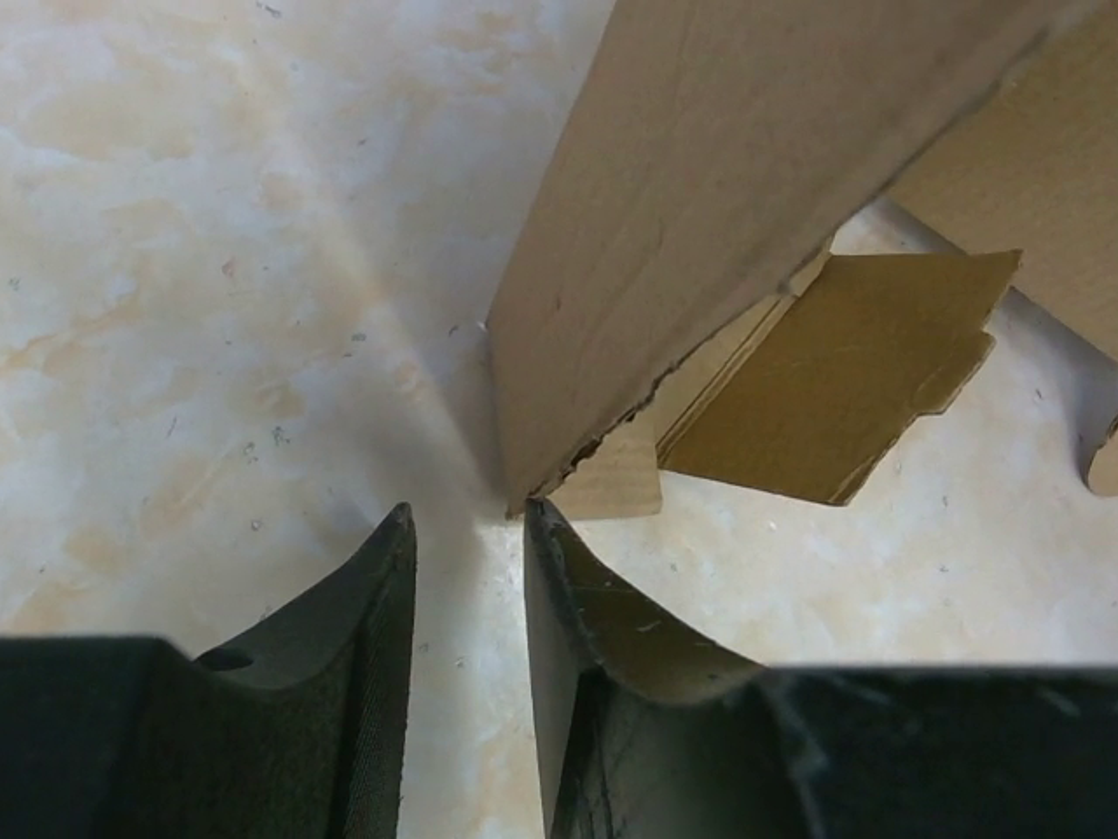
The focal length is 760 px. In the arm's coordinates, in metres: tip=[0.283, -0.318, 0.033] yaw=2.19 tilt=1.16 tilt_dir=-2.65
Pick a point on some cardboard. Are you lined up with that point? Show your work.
Cardboard: at (762, 104)
Spot straight below the gripper: (450, 529)
Error right in the picture ≈ 0.003 m
Error up in the picture ≈ 0.028 m
Picture right, in the arm's axes = (cos(yaw), sin(yaw)) = (cos(2.19), sin(2.19)) = (-0.580, 0.814)
Picture up, in the arm's axes = (-sin(yaw), cos(yaw)) = (-0.814, -0.580)
Move = error right · picture right + error up · picture up = 0.003 · (-0.580, 0.814) + 0.028 · (-0.814, -0.580) = (-0.025, -0.014) m
Goal = tip + move = (0.283, -0.318) + (-0.025, -0.014) = (0.258, -0.332) m
Distance to move = √((-0.025)² + (-0.014)²) = 0.029 m
Lined up (within 0.02 m)? 0.029 ≥ 0.02, so no
